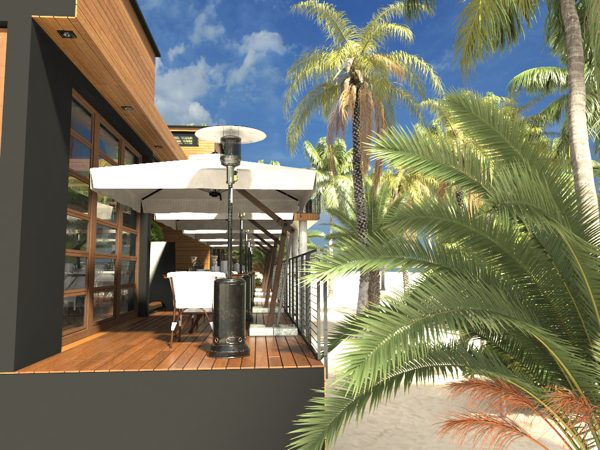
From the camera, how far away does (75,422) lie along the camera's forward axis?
164 inches

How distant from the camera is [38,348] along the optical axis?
15.2 ft

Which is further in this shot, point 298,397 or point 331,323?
point 331,323

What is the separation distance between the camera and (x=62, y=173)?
17.0 feet

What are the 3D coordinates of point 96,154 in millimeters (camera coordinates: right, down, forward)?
(-2613, -779, 6667)

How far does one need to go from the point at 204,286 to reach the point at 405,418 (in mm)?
5632

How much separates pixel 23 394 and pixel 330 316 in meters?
25.3

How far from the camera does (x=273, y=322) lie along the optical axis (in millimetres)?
7947

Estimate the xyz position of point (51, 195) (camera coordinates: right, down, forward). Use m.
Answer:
(-2.35, -0.19, 4.91)

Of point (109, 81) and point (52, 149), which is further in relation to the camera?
point (109, 81)

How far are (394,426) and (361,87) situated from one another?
1378 cm

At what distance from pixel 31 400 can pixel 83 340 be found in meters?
1.93

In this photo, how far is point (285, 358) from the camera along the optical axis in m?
4.74

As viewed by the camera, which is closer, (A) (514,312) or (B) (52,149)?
(A) (514,312)

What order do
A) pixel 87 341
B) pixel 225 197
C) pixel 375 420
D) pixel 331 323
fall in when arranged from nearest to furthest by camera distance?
pixel 87 341 → pixel 225 197 → pixel 375 420 → pixel 331 323

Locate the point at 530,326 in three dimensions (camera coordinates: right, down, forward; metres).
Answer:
(1.48, 0.71, 3.34)

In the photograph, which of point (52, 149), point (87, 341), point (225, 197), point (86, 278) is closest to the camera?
point (52, 149)

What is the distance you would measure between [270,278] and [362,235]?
10443 millimetres

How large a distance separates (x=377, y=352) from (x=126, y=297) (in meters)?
6.18

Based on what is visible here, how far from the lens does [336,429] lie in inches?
141

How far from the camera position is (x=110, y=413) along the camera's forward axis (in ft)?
13.7

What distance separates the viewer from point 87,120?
21.0ft

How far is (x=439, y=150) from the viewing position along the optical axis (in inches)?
163
